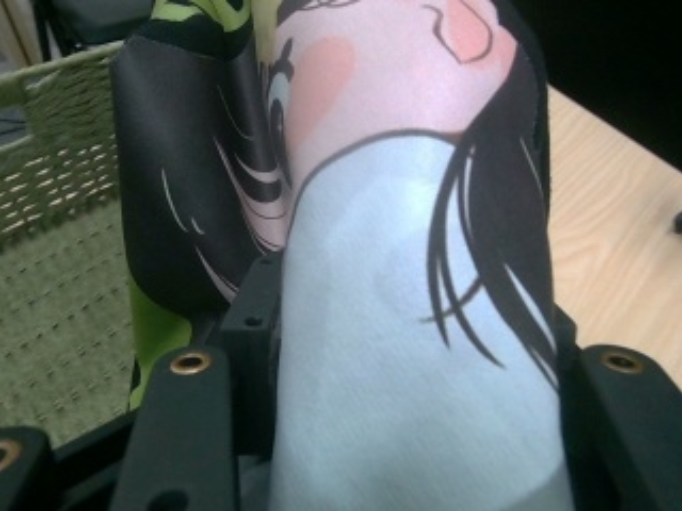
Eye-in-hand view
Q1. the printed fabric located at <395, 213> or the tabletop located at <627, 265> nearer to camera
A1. printed fabric

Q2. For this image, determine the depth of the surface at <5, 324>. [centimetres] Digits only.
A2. 29.4

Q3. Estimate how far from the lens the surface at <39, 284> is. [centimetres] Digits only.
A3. 31.3

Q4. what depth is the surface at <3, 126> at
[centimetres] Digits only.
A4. 128.4

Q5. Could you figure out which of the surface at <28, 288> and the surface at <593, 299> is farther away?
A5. surface at <593, 299>

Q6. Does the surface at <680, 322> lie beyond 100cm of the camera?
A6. Nope

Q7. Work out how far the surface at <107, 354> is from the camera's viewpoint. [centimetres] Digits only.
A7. 29.4

